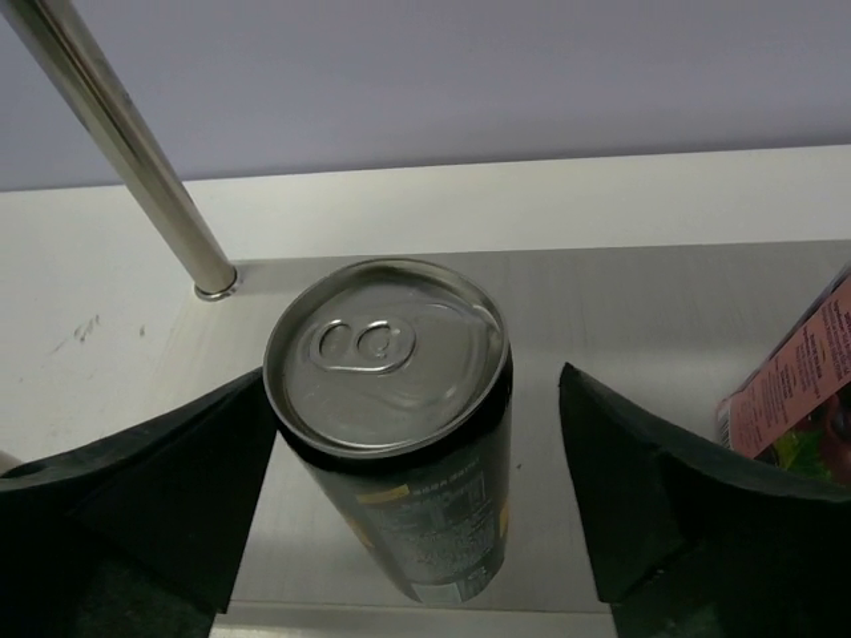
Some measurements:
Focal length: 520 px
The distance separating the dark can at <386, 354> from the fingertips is 0.036 metres.
